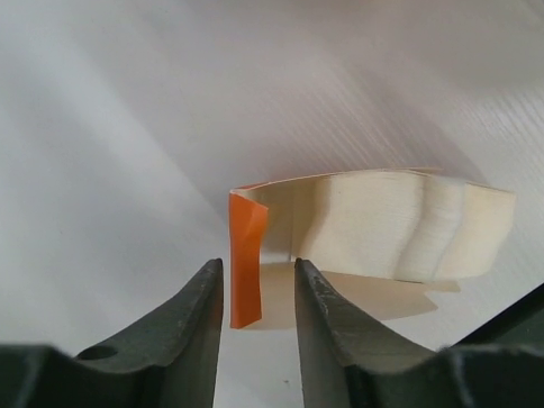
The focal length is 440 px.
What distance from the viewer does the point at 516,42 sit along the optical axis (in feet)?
0.872

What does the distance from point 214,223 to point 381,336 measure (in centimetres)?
22.4

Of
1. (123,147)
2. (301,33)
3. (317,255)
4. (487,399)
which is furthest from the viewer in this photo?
(123,147)

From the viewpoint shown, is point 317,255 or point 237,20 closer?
point 317,255

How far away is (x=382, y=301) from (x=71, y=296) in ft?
0.732

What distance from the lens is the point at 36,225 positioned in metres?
0.308

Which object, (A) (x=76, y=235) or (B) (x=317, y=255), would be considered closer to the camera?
(B) (x=317, y=255)

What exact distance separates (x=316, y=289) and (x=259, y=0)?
0.707 ft

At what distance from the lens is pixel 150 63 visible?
0.925ft

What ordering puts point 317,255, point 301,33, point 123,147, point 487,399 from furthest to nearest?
1. point 123,147
2. point 301,33
3. point 317,255
4. point 487,399

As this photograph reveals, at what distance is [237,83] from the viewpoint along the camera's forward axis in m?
0.281

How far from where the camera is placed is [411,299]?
0.298m

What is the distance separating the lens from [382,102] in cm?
27.7

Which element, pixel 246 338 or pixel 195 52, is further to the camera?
pixel 246 338

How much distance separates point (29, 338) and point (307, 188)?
0.272 m

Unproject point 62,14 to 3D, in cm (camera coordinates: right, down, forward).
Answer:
(-13.5, -12.2, 28.0)

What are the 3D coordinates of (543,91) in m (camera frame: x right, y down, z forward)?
(0.165, -0.068, 0.270)

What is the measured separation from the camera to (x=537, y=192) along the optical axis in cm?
28.1

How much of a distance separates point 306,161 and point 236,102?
0.058 m

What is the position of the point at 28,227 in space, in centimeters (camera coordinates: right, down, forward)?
(-17.4, 1.7, 30.9)

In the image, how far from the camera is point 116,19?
0.279 m

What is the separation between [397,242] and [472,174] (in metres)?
0.132

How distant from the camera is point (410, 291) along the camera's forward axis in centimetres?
29.6
